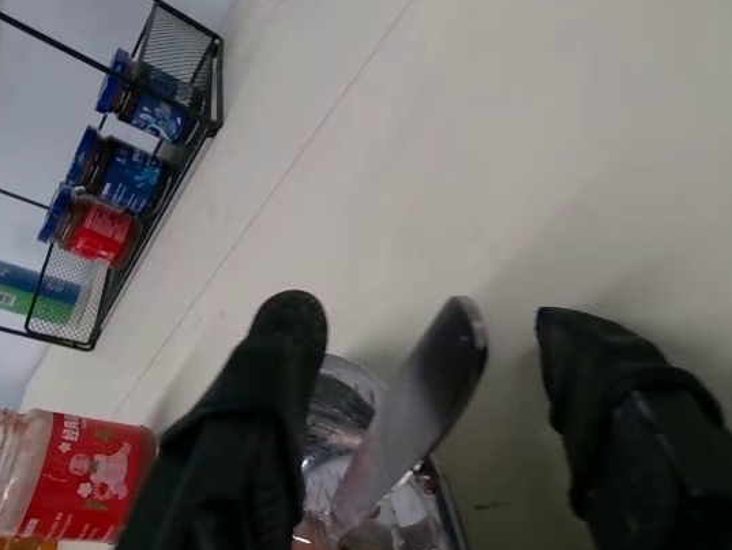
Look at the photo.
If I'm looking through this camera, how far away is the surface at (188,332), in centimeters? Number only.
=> 31.3
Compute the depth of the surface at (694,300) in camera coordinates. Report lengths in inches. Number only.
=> 3.5
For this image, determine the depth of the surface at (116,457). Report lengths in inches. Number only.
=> 10.3
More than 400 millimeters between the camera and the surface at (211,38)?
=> Yes
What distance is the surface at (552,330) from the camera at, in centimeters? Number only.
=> 9.8
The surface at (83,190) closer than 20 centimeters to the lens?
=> No
